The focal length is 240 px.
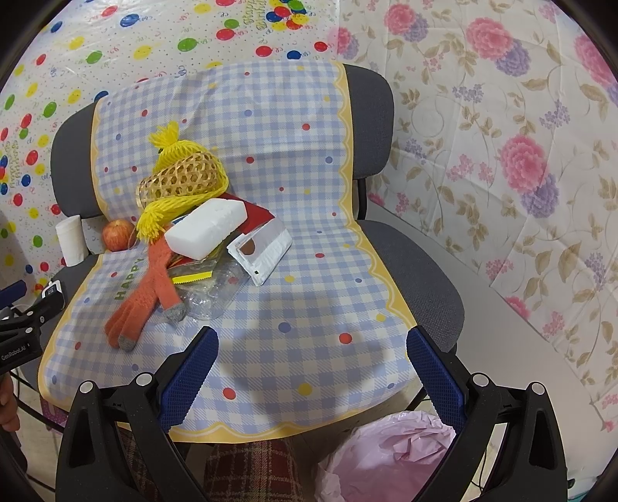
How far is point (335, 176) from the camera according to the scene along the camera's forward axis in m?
0.479

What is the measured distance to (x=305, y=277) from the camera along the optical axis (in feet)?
1.152

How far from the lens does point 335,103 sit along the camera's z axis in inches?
15.87

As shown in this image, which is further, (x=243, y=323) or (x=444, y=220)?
(x=444, y=220)

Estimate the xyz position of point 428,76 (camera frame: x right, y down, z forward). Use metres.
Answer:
(0.269, -0.431, 0.371)

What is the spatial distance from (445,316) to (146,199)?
486mm

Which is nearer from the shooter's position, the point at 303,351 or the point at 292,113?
the point at 303,351

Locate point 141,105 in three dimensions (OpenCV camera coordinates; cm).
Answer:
(-33.9, -31.3, 30.0)

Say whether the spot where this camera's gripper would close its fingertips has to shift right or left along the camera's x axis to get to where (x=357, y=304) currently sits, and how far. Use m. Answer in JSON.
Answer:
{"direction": "right", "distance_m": 0.061}

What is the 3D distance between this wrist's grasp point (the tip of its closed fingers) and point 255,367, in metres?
0.143

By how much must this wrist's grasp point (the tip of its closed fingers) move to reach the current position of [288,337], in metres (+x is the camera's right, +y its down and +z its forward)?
(-0.028, 0.049, 0.137)

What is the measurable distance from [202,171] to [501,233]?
1.861 ft

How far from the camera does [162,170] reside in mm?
311

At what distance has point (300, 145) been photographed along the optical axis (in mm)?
430

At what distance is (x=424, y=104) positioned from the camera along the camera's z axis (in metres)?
0.420

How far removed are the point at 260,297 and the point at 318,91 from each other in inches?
16.16

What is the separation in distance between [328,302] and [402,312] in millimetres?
101

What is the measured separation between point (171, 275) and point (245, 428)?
0.688 feet

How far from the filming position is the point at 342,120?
419 millimetres

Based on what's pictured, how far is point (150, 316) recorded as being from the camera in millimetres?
252

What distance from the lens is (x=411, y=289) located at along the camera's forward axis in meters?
0.330

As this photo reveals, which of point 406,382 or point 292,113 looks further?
point 292,113

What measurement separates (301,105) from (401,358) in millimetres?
468

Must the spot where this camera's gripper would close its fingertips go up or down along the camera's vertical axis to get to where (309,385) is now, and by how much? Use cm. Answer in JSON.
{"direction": "down", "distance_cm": 9.4}

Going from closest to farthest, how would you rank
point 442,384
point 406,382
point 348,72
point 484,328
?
1. point 442,384
2. point 406,382
3. point 348,72
4. point 484,328

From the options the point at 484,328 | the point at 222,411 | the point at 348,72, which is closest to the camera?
the point at 222,411

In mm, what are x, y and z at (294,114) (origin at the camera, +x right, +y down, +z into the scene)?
(-34, -293, 403)
